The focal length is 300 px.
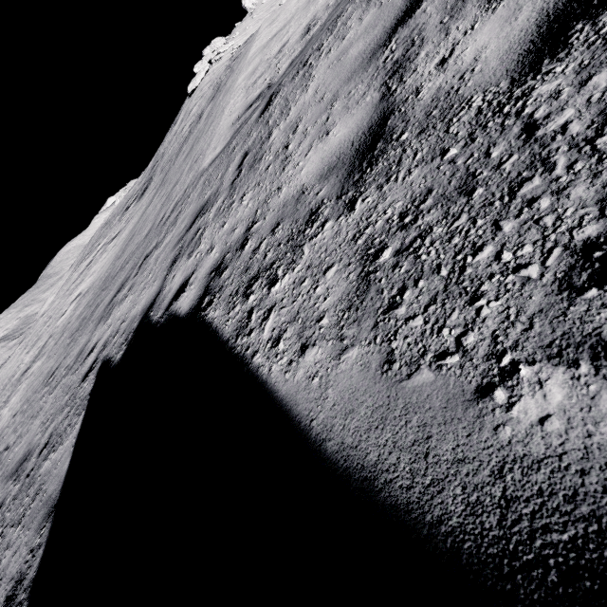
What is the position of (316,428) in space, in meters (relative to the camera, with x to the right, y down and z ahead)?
(0.05, 0.52, 1.27)

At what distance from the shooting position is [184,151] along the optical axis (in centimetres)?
1377

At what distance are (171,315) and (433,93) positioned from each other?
341 cm

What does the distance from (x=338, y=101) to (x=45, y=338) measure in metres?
20.4

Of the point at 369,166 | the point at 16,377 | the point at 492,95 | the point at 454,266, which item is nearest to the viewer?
the point at 454,266

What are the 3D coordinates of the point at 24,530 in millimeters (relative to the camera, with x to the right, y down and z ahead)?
(-3358, 2731, 3648)

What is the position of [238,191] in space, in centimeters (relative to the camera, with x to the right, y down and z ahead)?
(-89, -154, 415)

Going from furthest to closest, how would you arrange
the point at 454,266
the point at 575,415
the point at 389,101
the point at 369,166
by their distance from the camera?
the point at 389,101, the point at 369,166, the point at 454,266, the point at 575,415

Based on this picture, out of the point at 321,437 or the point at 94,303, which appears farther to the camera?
the point at 94,303

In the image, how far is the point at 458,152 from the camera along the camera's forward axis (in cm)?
151

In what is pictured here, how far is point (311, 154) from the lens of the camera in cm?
292

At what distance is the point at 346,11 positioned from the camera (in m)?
4.21

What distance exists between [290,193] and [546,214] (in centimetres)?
222

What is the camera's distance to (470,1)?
2100 mm

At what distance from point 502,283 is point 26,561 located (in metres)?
4.82

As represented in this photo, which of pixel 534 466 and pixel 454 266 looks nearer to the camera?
pixel 534 466

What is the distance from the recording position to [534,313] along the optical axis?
888 millimetres

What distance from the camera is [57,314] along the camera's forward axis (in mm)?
18250

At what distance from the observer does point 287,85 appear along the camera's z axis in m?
4.80

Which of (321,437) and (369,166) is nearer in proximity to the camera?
(321,437)

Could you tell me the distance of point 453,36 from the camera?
2.06m

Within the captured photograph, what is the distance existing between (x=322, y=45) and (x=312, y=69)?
519 millimetres

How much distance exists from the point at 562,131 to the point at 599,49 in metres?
0.42
